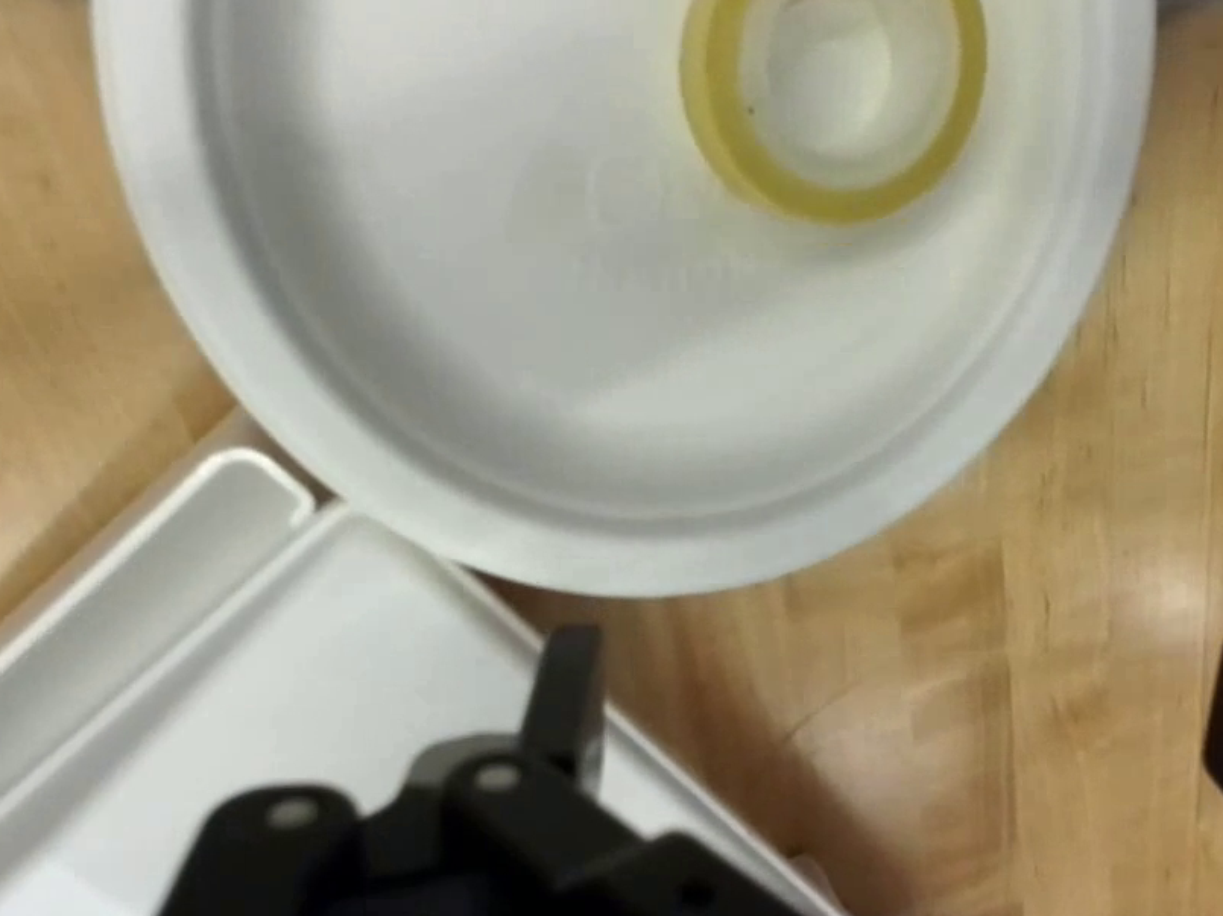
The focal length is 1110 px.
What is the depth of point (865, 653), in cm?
26.3
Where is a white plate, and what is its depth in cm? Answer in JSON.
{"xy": [584, 366], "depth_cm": 18.1}
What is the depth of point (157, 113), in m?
0.14
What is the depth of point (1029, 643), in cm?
27.2
